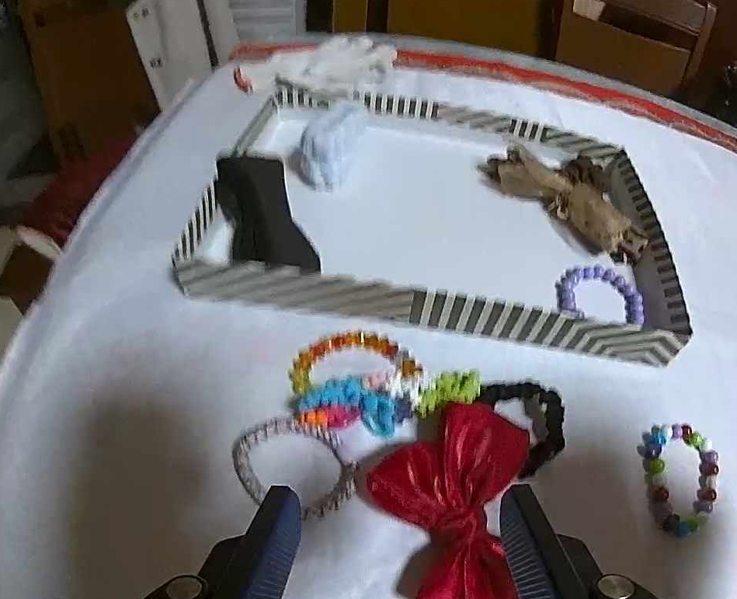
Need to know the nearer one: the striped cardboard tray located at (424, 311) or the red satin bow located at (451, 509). the red satin bow
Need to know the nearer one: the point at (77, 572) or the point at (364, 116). the point at (77, 572)
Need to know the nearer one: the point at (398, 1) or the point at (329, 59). the point at (329, 59)
